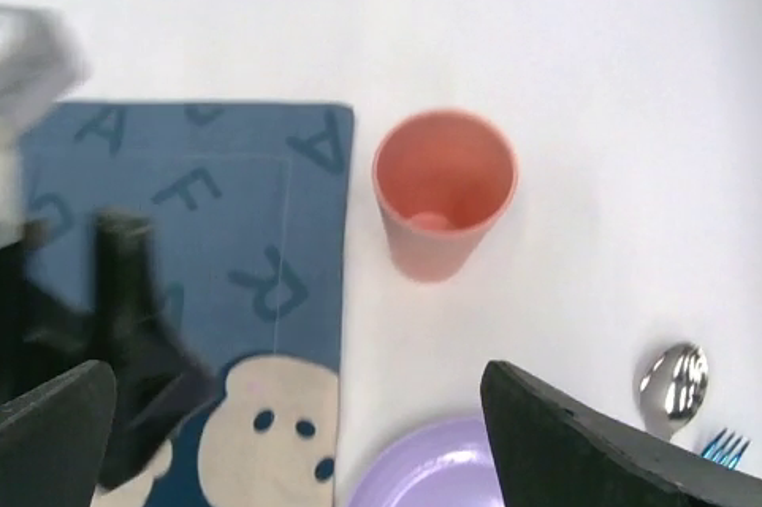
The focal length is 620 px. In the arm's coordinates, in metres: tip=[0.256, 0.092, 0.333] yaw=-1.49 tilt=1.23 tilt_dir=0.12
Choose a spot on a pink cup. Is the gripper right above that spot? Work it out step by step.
Pink cup: pixel (442, 194)
Where the gripper would land: (343, 465)
Error right in the picture ≈ 0.080 m
Error up in the picture ≈ 0.193 m
Picture right, in the arm's axes = (cos(yaw), sin(yaw)) = (cos(-1.49), sin(-1.49)) = (0.081, -0.997)
Picture up, in the arm's axes = (-sin(yaw), cos(yaw)) = (0.997, 0.081)
Move = error right · picture right + error up · picture up = 0.080 · (0.081, -0.997) + 0.193 · (0.997, 0.081) = (0.199, -0.064) m
Target = tip + move = (0.256, 0.092) + (0.199, -0.064) = (0.455, 0.028) m
Distance to move = √(0.199² + (-0.064)²) = 0.209 m
Lined up (within 0.02 m)? 0.209 ≥ 0.02, so no
